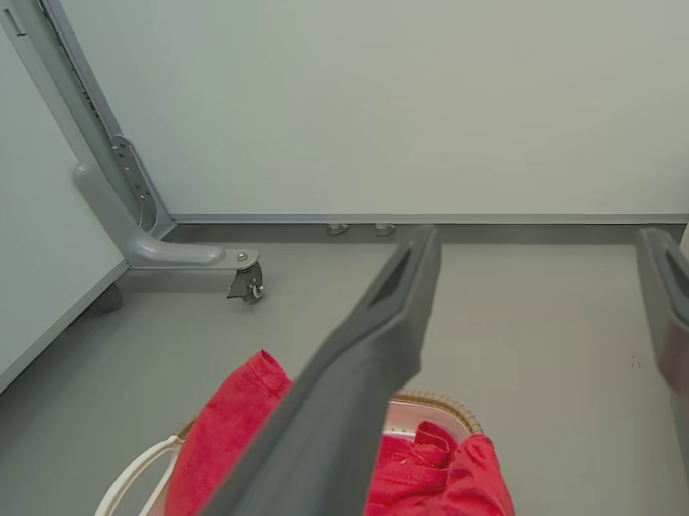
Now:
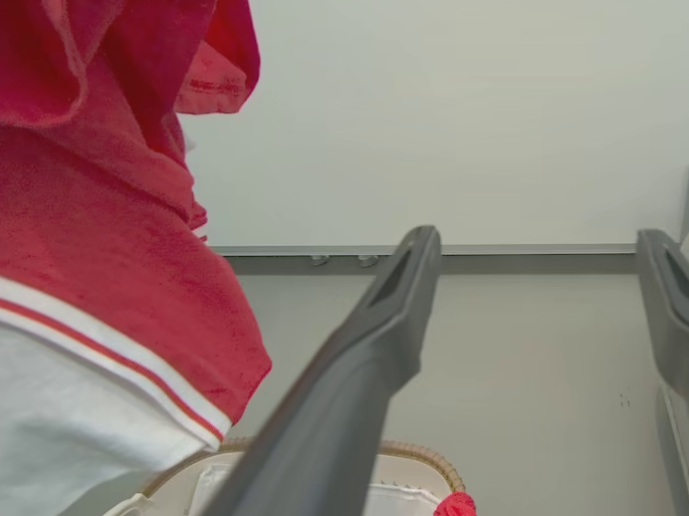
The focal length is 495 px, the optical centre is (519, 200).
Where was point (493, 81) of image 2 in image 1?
[509, 49]
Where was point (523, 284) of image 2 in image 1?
[536, 252]
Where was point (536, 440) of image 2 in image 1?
[549, 397]
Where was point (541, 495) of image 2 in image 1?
[554, 448]
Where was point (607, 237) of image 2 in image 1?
[617, 208]
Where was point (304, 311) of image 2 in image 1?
[323, 276]
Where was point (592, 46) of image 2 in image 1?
[607, 14]
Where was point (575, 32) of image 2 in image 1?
[591, 0]
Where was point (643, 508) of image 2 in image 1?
[652, 461]
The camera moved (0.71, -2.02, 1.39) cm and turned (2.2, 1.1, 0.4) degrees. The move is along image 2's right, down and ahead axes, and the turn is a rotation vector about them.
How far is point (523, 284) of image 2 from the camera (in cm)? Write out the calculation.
Match in image 1: (536, 252)
Lens distortion: small
Without the rotation = (536, 252) rotated by (-2.2, -1.1, -0.4) degrees = (527, 271)
Disparity in y = 271 − 284 = -13 px
Pixels from centre = 271 − 200 = 71 px
Depth = (focal length × move down − pixels from centre × move ahead) ÷ disparity = (495 × (-2.02) − 71 × 1.39) ÷ (-13) = (-999.9 − 98.69) ÷ (-13) = -1098.59 ÷ (-13) = 84.5 cm
